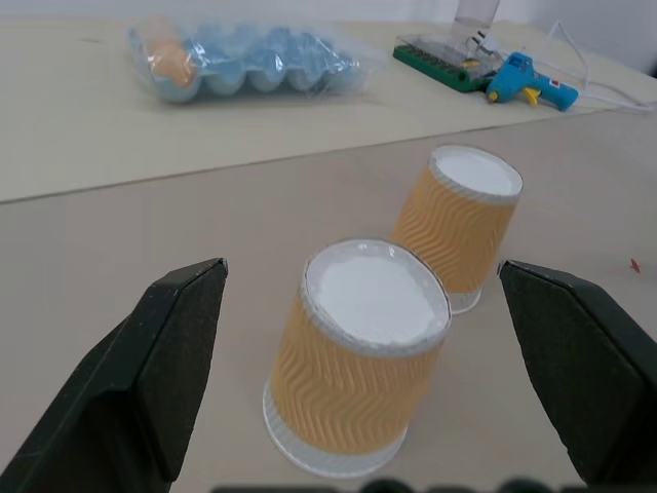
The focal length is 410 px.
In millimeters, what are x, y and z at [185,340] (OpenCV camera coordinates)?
(-26, 17, 75)

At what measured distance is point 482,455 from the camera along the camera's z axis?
0.187 meters

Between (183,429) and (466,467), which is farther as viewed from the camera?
(466,467)

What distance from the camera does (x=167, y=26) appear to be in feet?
1.455

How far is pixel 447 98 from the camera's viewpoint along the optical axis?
52.4 centimetres

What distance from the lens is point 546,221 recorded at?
1.124ft

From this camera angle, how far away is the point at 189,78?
1.237 feet

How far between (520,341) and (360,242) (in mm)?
81

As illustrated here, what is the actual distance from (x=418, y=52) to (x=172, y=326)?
0.625 metres

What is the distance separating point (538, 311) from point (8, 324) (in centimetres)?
24.1

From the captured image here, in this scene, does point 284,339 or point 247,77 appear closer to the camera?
point 284,339

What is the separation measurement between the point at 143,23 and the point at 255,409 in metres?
0.565

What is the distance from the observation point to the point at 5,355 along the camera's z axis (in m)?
0.192

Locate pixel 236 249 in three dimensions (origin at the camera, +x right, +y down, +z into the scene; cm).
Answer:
(-6.0, 0.0, 26.7)

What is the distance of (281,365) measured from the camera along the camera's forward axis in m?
0.165

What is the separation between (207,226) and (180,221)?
0.019 m

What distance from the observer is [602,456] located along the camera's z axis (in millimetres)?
66

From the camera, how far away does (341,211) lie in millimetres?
312

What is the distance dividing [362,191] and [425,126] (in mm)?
161

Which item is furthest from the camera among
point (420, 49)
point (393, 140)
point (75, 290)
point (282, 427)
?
point (420, 49)

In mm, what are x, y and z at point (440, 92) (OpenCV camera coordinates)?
(149, -206, 534)

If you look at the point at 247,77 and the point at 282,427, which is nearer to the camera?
the point at 282,427

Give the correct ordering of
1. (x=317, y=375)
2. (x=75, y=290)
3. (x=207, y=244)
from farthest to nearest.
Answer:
(x=207, y=244) → (x=75, y=290) → (x=317, y=375)
